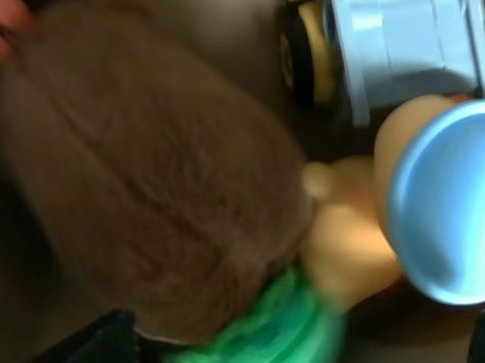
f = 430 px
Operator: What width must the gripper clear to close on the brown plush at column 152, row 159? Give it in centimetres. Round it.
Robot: 6 cm
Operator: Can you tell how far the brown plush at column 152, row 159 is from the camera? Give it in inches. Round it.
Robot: 4 in
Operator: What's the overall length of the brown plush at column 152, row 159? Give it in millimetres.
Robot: 92 mm
